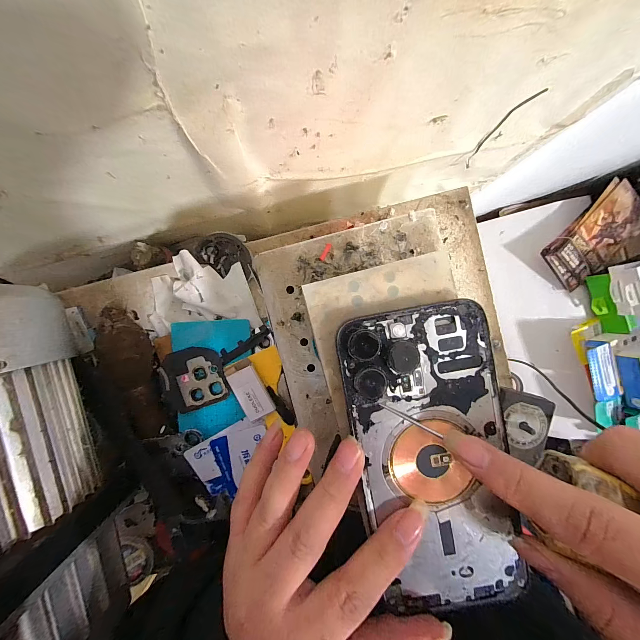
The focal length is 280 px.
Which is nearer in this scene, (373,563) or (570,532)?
(570,532)

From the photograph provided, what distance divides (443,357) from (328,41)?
0.189 m

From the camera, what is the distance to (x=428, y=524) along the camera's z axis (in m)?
0.149

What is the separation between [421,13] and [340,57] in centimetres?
4.7

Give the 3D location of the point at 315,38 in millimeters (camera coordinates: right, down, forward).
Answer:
(-2, -157, 159)

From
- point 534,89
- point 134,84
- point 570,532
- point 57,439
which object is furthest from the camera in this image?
point 534,89

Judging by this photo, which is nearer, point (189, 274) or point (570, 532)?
point (570, 532)

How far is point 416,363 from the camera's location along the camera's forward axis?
0.146 m

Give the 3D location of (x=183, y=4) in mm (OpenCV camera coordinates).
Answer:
(-61, -141, 128)

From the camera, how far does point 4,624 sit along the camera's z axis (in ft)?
0.492

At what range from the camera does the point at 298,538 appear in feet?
0.460

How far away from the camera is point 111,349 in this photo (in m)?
0.251

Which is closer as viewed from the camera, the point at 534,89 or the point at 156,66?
the point at 156,66

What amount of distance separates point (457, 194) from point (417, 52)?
126 mm

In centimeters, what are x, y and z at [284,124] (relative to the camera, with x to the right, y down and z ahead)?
(-2.7, -15.1, 22.0)

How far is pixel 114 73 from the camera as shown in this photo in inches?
5.94

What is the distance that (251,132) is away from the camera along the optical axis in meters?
0.218

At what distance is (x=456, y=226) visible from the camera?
0.278 metres

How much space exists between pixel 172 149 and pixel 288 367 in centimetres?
18.7

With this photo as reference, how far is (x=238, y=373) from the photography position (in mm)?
257

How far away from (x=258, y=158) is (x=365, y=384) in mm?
220

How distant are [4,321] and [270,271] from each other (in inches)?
6.65

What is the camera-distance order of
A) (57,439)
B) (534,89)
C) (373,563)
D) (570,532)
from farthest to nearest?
1. (534,89)
2. (57,439)
3. (373,563)
4. (570,532)
